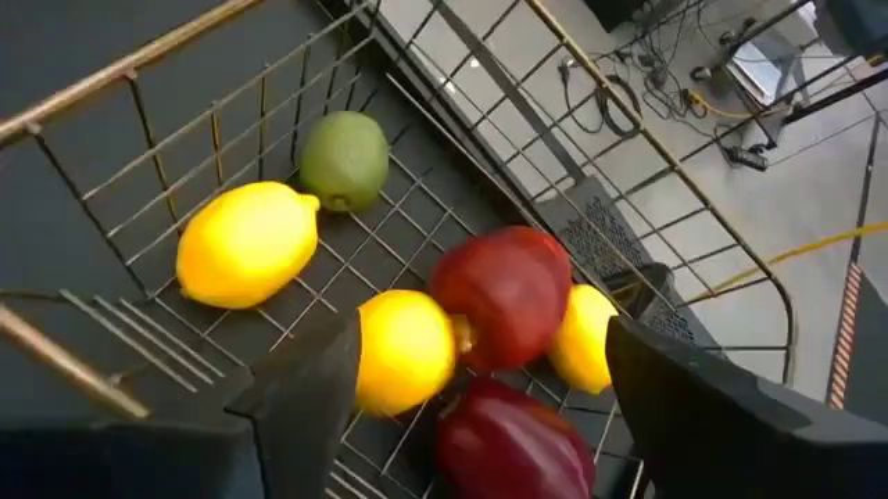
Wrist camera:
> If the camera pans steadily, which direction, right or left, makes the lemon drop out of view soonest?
right
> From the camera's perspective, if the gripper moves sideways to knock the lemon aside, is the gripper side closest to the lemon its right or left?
left
